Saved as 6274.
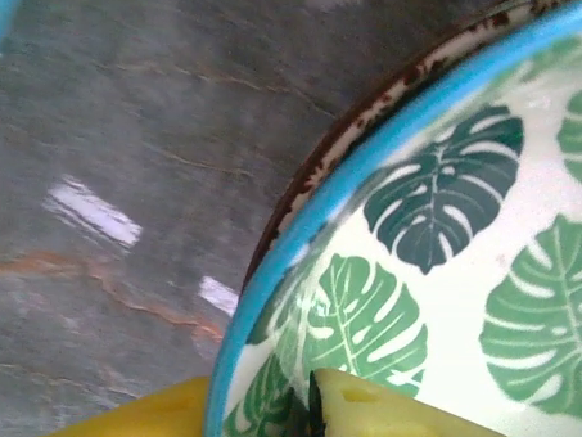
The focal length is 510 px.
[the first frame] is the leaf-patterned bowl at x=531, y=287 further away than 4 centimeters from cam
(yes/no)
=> yes
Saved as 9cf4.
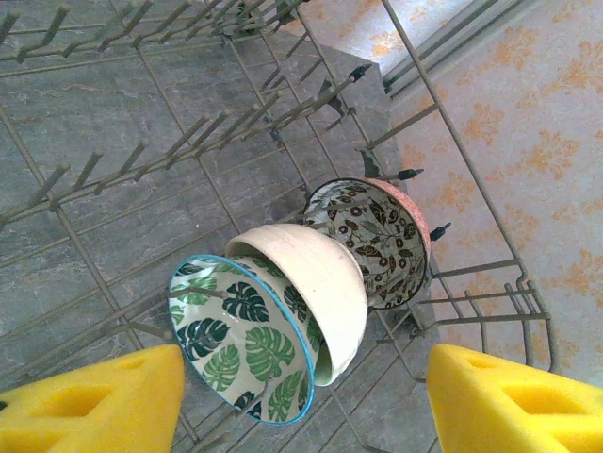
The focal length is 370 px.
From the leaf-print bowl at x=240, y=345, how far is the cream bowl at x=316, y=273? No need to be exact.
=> 11 centimeters
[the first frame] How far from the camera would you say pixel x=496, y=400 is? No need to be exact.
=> 11 centimeters
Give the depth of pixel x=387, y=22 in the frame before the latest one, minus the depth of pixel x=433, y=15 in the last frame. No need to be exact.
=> -35 centimeters
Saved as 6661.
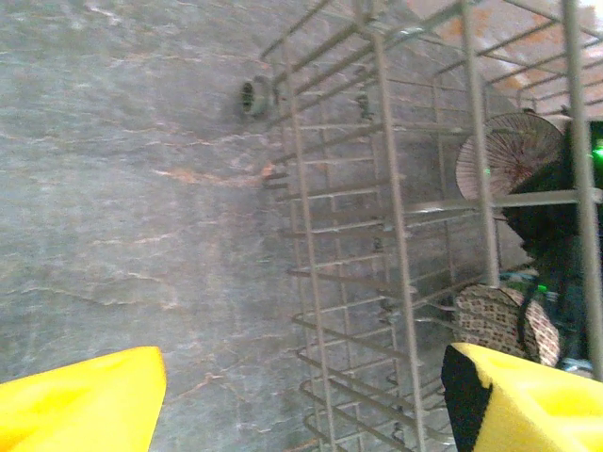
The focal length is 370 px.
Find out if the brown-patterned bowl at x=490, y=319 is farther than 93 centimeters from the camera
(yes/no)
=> no
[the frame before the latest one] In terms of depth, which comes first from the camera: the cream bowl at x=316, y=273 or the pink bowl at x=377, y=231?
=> the cream bowl
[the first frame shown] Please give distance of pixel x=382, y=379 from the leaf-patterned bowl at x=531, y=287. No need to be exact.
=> 4 centimeters
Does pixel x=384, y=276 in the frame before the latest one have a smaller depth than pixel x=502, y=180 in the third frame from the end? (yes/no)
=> no
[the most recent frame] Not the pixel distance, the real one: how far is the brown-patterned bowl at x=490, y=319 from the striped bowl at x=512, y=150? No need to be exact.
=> 19 centimeters
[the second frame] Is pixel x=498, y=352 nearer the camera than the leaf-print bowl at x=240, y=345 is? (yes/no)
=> no
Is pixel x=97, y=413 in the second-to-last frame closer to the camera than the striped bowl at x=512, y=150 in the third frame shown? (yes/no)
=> yes
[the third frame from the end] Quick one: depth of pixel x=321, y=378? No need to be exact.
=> 9 centimeters
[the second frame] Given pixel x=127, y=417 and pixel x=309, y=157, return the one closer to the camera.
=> pixel x=127, y=417
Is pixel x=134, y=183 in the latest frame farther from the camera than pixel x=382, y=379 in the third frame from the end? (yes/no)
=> yes
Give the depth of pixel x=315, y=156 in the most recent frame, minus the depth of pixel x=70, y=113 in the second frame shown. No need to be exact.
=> 8 centimeters
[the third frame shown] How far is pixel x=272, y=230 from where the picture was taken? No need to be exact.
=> 34 centimeters
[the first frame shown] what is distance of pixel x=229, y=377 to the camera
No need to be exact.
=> 7 centimeters
